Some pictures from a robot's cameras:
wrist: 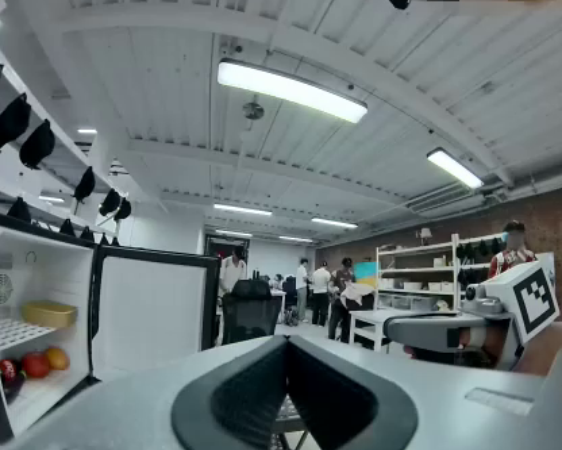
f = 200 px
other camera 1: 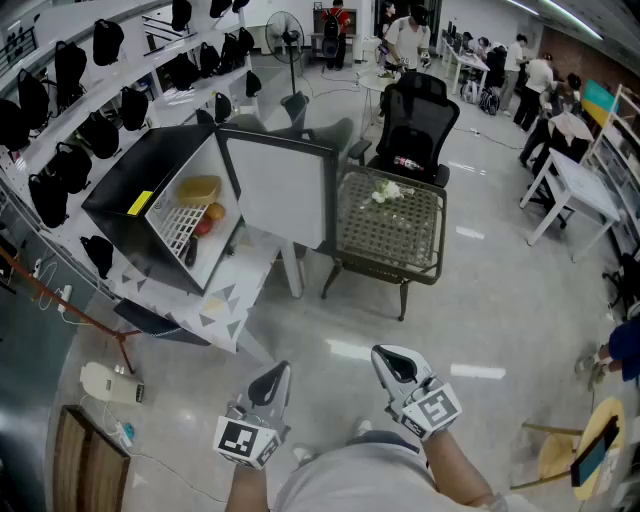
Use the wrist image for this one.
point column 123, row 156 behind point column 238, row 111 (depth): 0.43 metres.
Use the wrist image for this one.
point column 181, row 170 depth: 3.49 metres.
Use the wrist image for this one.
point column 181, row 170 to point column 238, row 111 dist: 1.95 metres.
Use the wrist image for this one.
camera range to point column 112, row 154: 2.14 metres.
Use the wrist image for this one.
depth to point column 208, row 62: 1.50 metres.
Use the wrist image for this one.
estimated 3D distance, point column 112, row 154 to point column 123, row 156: 0.43 metres.
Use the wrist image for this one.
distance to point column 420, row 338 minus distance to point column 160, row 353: -0.33 metres.
